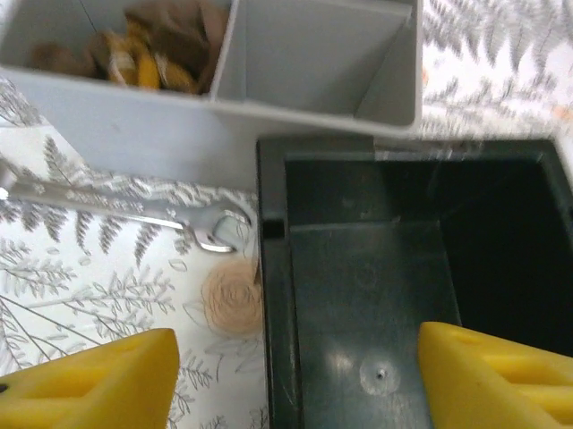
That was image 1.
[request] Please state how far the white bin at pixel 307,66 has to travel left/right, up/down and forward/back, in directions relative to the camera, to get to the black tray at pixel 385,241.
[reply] Right by 4.5 centimetres / down by 9.1 centimetres / forward by 2.0 centimetres
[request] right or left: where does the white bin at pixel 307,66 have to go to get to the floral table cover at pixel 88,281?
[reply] Left
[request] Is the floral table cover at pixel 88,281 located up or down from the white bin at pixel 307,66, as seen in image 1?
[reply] Down
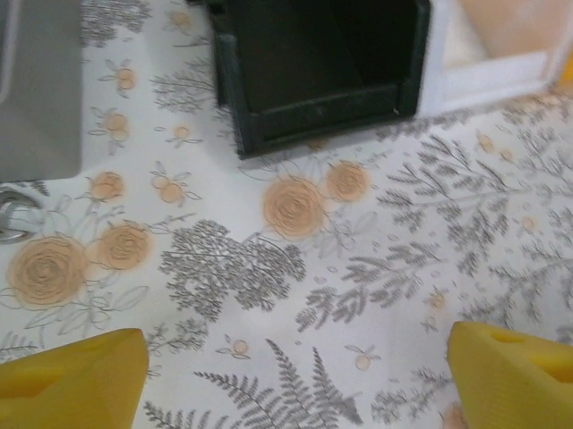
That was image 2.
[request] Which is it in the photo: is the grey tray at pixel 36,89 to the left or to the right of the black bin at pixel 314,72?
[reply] Left
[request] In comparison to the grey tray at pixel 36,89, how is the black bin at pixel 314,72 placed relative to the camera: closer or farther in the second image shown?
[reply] Farther
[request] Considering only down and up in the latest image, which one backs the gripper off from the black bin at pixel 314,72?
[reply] Down
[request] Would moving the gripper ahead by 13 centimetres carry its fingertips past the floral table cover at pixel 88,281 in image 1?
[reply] Yes
